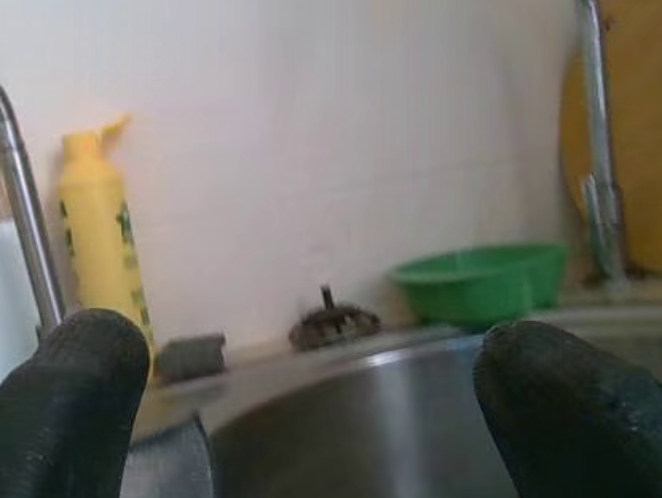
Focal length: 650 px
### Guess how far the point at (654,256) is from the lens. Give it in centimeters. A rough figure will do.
56cm

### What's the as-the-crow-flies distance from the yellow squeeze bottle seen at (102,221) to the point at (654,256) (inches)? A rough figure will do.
18in

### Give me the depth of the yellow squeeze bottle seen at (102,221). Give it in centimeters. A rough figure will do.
47cm

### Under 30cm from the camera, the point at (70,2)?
No

